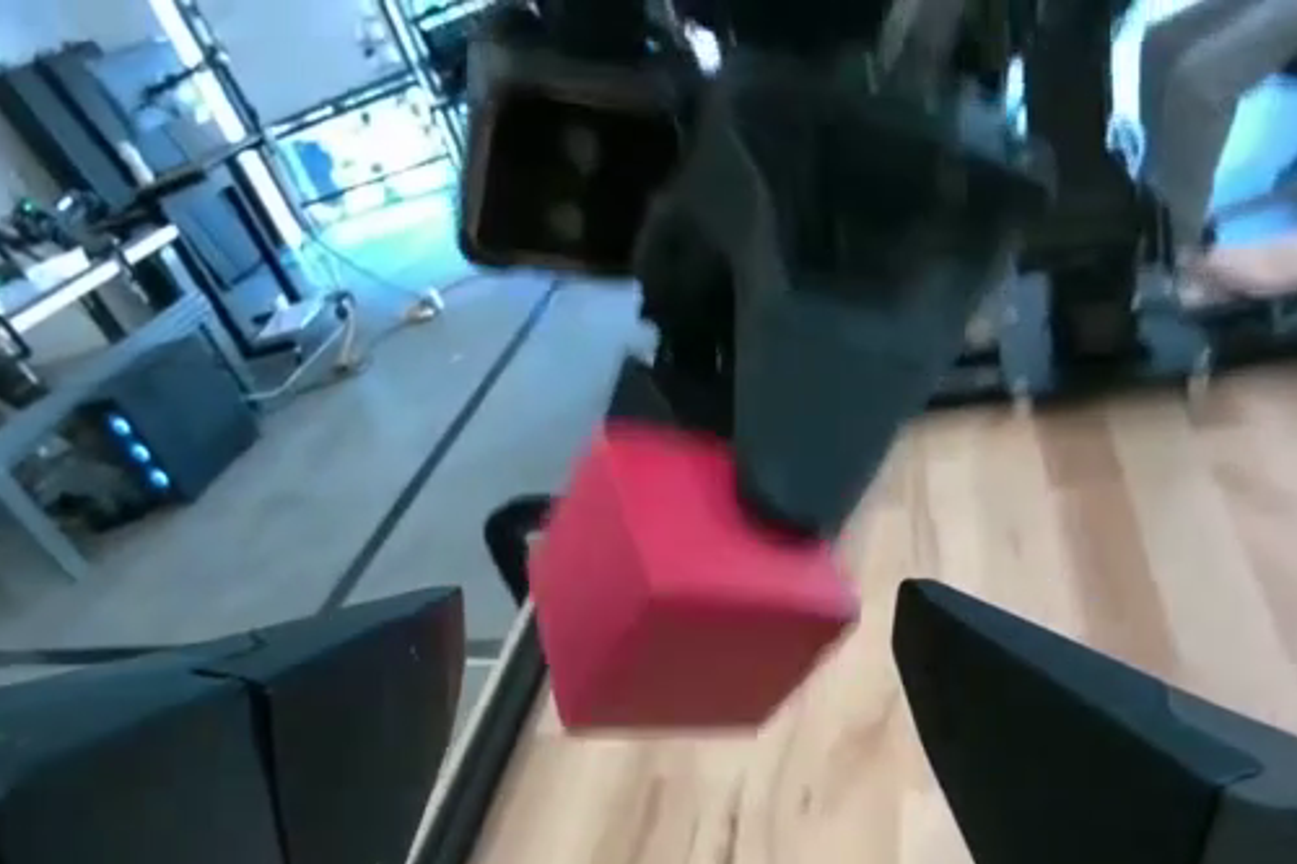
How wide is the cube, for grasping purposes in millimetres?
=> 40 millimetres
